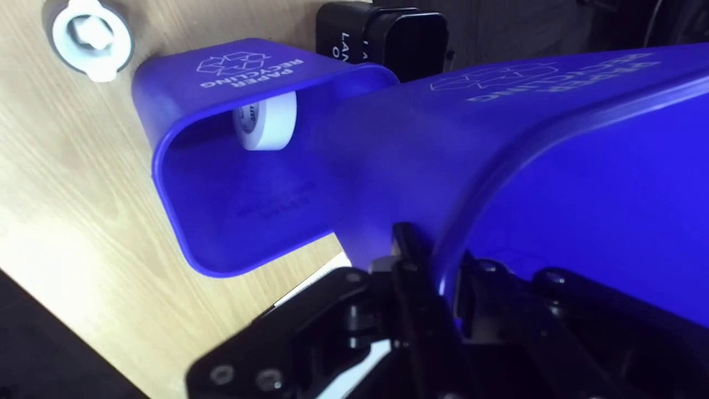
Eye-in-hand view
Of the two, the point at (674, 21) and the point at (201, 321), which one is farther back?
The point at (674, 21)
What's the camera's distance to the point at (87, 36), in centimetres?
Around 48.7 cm
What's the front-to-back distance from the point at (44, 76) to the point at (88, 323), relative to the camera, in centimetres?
Around 18.3 cm
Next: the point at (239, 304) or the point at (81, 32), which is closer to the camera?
The point at (81, 32)
